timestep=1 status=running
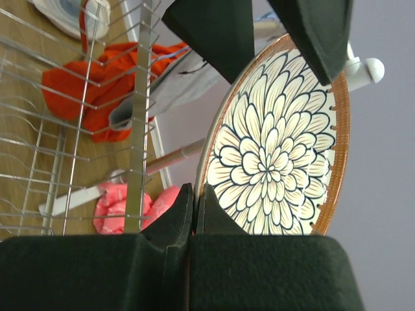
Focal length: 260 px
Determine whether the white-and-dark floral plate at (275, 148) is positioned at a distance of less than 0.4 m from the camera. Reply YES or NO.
YES
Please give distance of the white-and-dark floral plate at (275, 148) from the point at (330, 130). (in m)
The vector from the white-and-dark floral plate at (275, 148) to the point at (330, 130) has a length of 0.072 m.
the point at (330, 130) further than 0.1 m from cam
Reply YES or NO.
YES
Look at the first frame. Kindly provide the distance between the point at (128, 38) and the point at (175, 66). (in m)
Measured point to point, the point at (128, 38) and the point at (175, 66) are 0.603 m apart.
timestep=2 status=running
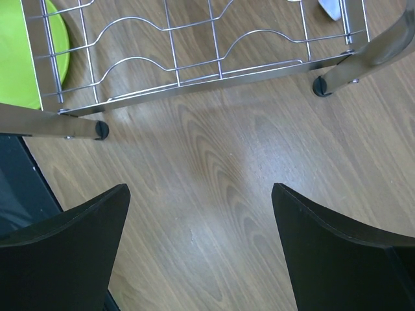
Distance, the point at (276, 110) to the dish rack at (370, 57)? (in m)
Measured point to point, the point at (276, 110) and the dish rack at (370, 57) are 0.117 m apart.
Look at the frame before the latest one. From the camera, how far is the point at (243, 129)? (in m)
The camera sees the point at (243, 129) at a depth of 0.169 m.
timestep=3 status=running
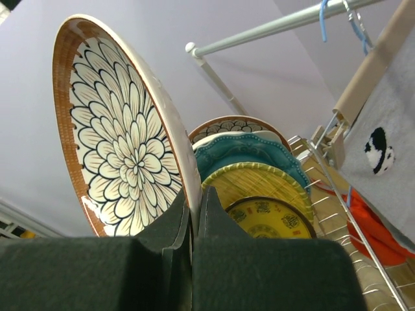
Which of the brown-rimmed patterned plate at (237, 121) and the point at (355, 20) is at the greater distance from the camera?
From the camera's viewpoint, the farther of the brown-rimmed patterned plate at (237, 121) and the point at (355, 20) is the brown-rimmed patterned plate at (237, 121).
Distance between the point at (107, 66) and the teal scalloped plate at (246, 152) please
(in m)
The 3D distance between the point at (107, 66) and the teal scalloped plate at (246, 152) comes to 0.235 m.
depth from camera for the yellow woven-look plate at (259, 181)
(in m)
From where the picture was taken, the yellow woven-look plate at (259, 181) is about 0.369 m away.
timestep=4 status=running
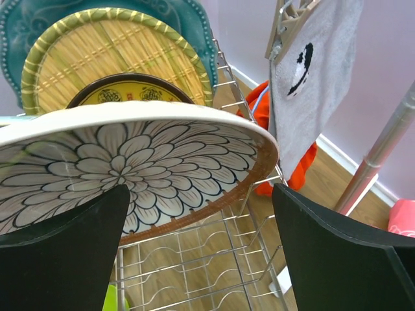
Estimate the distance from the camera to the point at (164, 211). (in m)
The depth of the point at (164, 211) is 0.242 m.
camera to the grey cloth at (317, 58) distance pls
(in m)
Looking through the camera, the grey cloth at (317, 58) is about 0.313 m away.
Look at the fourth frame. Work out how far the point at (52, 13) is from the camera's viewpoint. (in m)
The distance from the camera to the point at (52, 13) is 0.221 m.
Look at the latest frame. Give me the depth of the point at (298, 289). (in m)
The point at (298, 289) lies at roughly 0.107 m from the camera.
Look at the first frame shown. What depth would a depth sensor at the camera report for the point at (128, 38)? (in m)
The camera depth at the point at (128, 38) is 0.802 m.
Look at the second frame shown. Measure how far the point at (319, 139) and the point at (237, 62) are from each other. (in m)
Straight-line distance, the point at (319, 139) to the point at (237, 62): 0.126 m.
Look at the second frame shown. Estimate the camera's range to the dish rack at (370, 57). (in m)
From where the picture was taken, the dish rack at (370, 57) is about 0.175 m away.
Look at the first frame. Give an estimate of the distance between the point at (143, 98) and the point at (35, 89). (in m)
In the real scene, the point at (143, 98) and the point at (35, 89) are separated by 0.405 m, point to point.
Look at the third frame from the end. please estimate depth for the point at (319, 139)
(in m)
The point at (319, 139) appears at a camera distance of 0.284 m.
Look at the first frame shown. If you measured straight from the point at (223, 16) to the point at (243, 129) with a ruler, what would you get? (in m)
A straight line from the point at (223, 16) to the point at (243, 129) would be 0.079 m long.
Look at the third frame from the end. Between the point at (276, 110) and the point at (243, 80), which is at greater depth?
Between the point at (276, 110) and the point at (243, 80), the greater distance from the camera belongs to the point at (276, 110).
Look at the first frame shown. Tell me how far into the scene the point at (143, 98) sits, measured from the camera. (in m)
The image puts the point at (143, 98) at a depth of 0.287 m.
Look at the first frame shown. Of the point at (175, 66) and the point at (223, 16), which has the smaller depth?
Of the two, the point at (175, 66) and the point at (223, 16), the one nearest the camera is the point at (223, 16).
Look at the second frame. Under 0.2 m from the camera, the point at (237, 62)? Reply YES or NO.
NO
